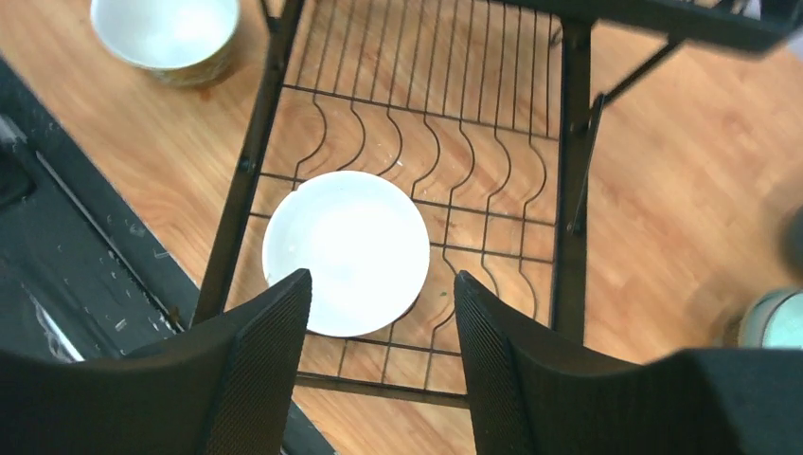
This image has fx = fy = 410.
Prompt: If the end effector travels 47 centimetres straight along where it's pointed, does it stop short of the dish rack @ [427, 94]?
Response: no

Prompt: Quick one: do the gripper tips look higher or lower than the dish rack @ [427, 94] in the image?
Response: The gripper tips are lower in the image.

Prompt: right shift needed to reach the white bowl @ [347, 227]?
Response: no

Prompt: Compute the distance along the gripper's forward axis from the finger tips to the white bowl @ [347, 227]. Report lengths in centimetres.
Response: 11.6 centimetres along the approach axis.

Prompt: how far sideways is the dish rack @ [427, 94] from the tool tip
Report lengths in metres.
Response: 0.036 metres to the right, roughly.

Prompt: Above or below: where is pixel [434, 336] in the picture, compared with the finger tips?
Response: In the picture, pixel [434, 336] is below the finger tips.

